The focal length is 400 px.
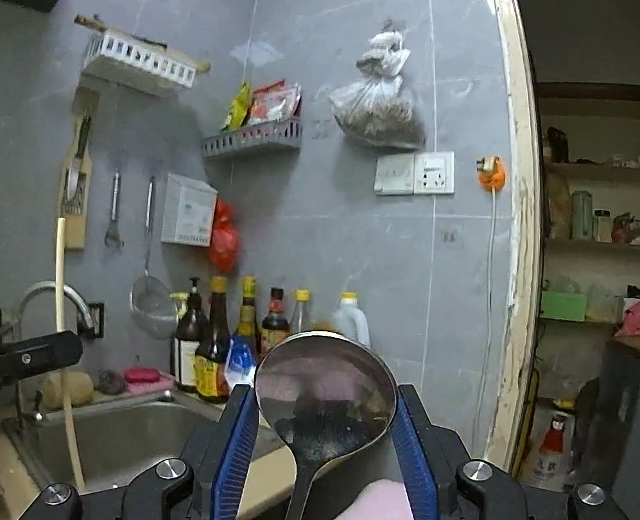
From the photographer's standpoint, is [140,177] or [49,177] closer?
[49,177]

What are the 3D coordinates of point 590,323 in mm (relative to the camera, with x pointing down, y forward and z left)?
(274, 1544, -1293)

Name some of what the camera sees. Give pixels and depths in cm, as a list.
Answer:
- open doorway (618, 249): 155.4 cm
- large metal spoon (316, 377): 11.3 cm

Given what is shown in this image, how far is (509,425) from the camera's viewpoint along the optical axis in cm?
66.1

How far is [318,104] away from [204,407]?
2.470 feet

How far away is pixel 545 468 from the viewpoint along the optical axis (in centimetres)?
127.5

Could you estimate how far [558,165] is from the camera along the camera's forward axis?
166.9cm

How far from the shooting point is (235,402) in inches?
4.14

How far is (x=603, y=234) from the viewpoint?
5.188 feet

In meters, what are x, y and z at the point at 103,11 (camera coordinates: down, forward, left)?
(-0.605, 0.697, 0.507)

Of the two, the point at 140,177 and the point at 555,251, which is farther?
the point at 555,251

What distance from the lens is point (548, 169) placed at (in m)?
1.718

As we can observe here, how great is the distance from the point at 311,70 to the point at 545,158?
1385 millimetres

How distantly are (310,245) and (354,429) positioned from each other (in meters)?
0.819

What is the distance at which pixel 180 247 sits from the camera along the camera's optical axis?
95.6 cm

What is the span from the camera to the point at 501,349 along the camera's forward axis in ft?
2.229

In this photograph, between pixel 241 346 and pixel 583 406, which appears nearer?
pixel 241 346

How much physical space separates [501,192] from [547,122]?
5.011 ft
